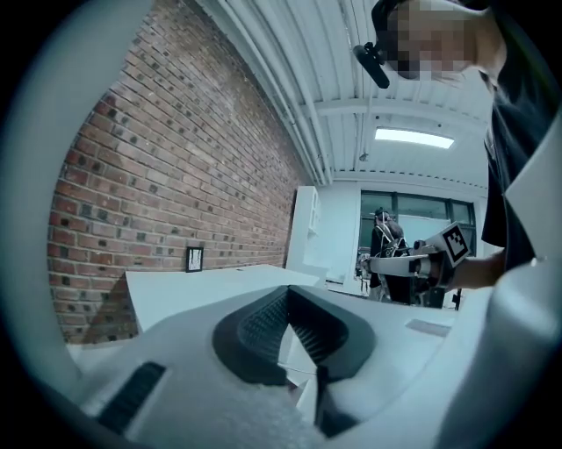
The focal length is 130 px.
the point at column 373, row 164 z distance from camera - 2.43 m
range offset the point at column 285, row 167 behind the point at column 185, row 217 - 1.09 m
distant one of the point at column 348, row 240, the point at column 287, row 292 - the point at column 348, row 240
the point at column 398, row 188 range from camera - 2.52 m
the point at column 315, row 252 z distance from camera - 2.62 m
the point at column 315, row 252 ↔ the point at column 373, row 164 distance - 2.27 m
